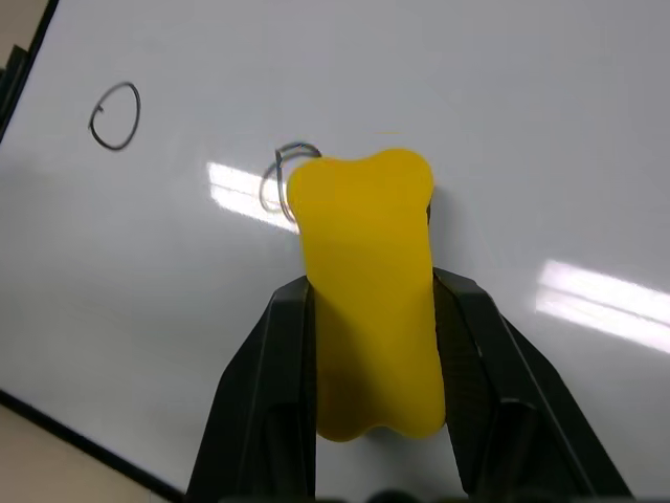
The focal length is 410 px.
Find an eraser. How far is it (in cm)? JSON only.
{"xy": [366, 294], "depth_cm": 8.9}
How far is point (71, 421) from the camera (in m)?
0.142
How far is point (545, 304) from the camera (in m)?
0.106
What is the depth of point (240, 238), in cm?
13.4
